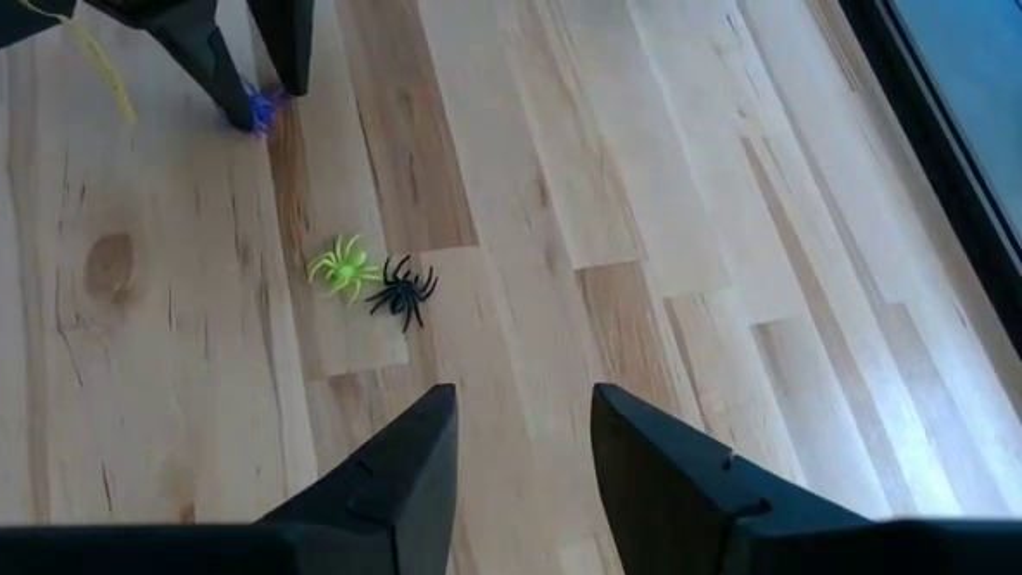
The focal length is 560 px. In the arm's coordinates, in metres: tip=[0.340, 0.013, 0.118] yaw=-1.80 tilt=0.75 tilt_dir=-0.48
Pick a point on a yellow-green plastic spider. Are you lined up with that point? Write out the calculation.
Yellow-green plastic spider: at (340, 268)
Going straight down, the gripper lands at: (435, 466)
Gap right in the image ≈ -0.045 m
Gap up in the image ≈ 0.082 m
Image right, in the arm's axes = (cos(yaw), sin(yaw)) = (cos(-1.80), sin(-1.80)) = (-0.227, -0.974)
Image up, in the arm's axes = (-sin(yaw), cos(yaw)) = (0.974, -0.227)
Move = gap right × image right + gap up × image up = -0.045 × (-0.227, -0.974) + 0.082 × (0.974, -0.227) = (0.090, 0.025) m
Goal = tip + move = (0.340, 0.013) + (0.090, 0.025) = (0.430, 0.038) m
Length of the move = √(0.090² + 0.025²) = 0.093 m
Lined up (within 0.02 m)? 0.093 ≥ 0.02, so no
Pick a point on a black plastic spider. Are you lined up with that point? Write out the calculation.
Black plastic spider: at (404, 289)
Going straight down, the gripper lands at: (435, 466)
Gap right in the image ≈ -0.017 m
Gap up in the image ≈ 0.076 m
Image right, in the arm's axes = (cos(yaw), sin(yaw)) = (cos(-1.80), sin(-1.80)) = (-0.227, -0.974)
Image up, in the arm's axes = (-sin(yaw), cos(yaw)) = (0.974, -0.227)
Move = gap right × image right + gap up × image up = -0.017 × (-0.227, -0.974) + 0.076 × (0.974, -0.227) = (0.078, -0.001) m
Goal = tip + move = (0.340, 0.013) + (0.078, -0.001) = (0.418, 0.012) m
Length of the move = √(0.078² + (-0.001)²) = 0.078 m
Lined up (within 0.02 m)? 0.078 ≥ 0.02, so no
